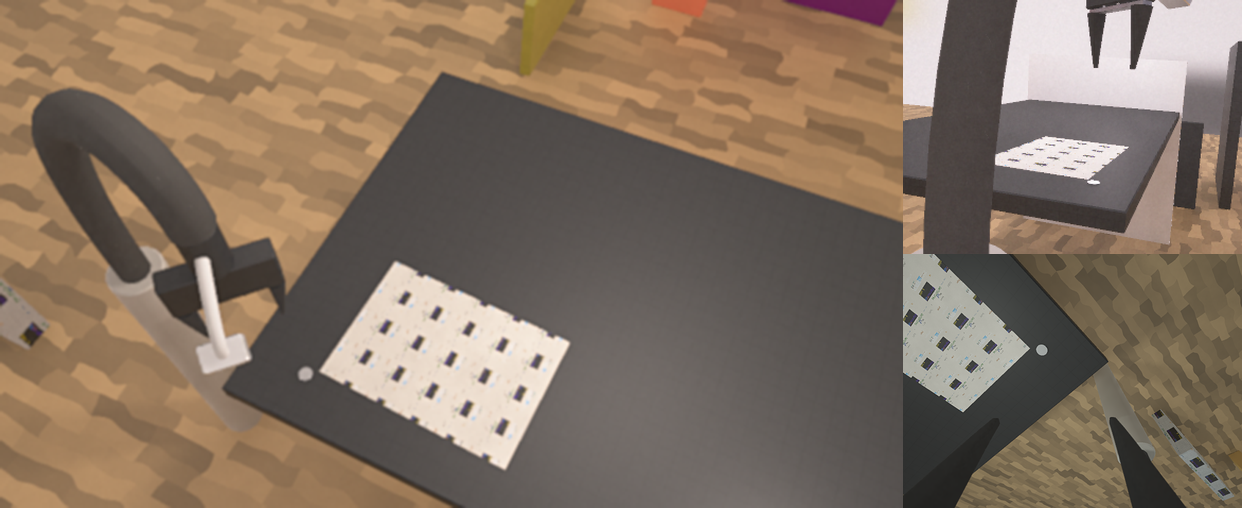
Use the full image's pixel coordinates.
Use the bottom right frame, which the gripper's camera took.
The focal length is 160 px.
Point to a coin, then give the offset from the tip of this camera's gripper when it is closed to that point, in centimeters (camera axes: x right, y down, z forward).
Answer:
(1042,350), offset (-3.9, -8.4, 15.4)

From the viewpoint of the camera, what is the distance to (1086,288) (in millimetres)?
762

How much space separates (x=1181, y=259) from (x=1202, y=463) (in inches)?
39.58

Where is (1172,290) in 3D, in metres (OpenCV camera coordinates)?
(0.480, -0.434, 0.767)

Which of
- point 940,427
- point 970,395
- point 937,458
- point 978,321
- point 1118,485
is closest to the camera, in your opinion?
point 978,321

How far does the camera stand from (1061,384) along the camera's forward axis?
0.311 m

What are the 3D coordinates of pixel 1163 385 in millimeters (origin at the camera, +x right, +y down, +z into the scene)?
(572, 32, 1011)

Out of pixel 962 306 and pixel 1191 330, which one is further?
pixel 1191 330

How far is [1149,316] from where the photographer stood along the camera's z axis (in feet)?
2.689

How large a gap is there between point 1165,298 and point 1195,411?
0.799 m

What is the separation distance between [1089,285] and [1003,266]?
63.0 cm

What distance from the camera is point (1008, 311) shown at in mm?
251

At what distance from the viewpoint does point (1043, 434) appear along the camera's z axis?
1.192m

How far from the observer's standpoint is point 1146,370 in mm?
959

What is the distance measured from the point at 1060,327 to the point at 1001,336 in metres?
0.100

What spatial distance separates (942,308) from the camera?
0.247 meters

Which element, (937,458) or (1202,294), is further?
(1202,294)

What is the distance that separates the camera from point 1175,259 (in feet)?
2.336
